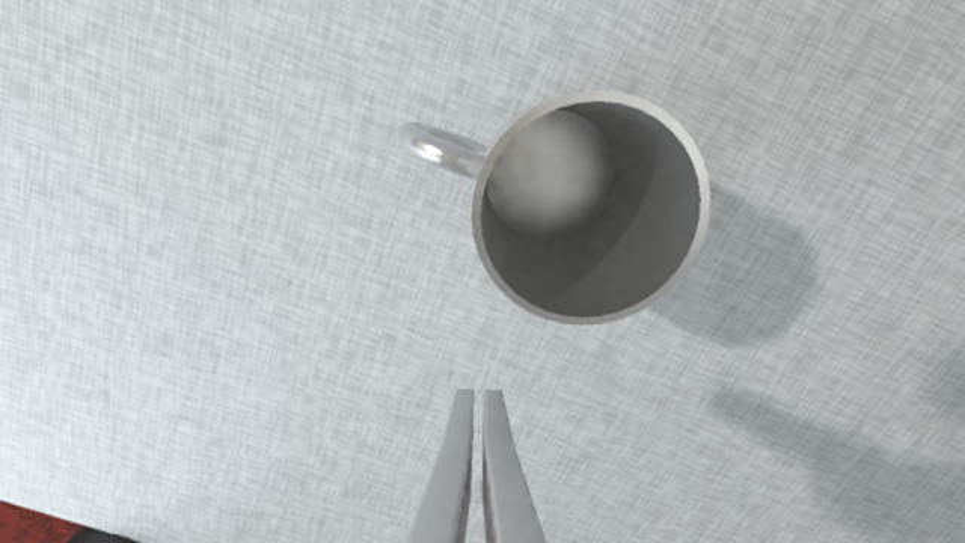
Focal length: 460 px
> What is the depth gap between the gripper fingertips and the surface at (554, 89), along the approach direction only?
14.0 cm
> Is moving up or moving down in the wrist cam view what aims the gripper at the surface at (554, 89)?
up
> What's the offset between my fingertips and the mug, per axis of my own frame?
right 5.5 cm, up 4.6 cm, forward 13.9 cm
> What vertical jog, in the gripper's frame, puts the fingertips in line with the surface at (296, 0)?
up 14.8 cm
> Is the gap between the fingertips and the surface at (303, 3) smaller than 10 cm?
no
> What's the horizontal offset of the surface at (554, 89) from the tool tip in this view?
right 3.9 cm
